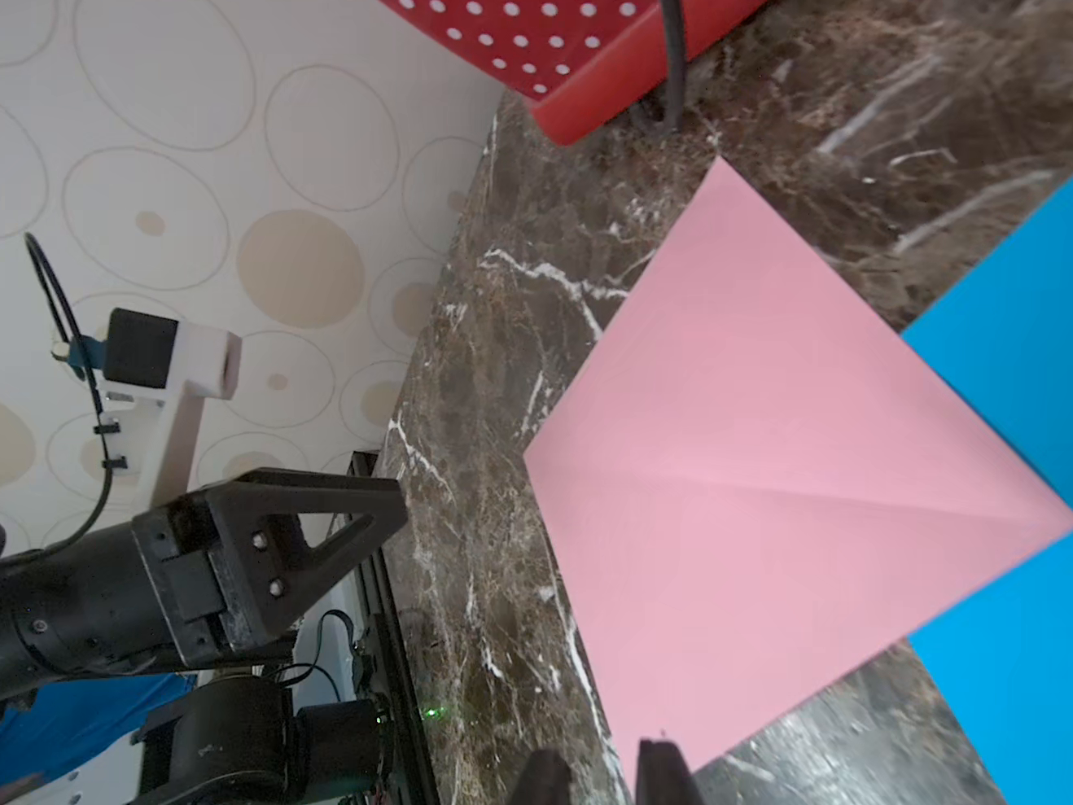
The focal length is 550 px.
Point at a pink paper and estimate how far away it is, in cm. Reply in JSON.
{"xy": [780, 496], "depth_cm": 19.8}
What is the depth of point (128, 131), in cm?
40.5
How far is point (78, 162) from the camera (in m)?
0.40
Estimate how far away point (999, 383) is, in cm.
14.9
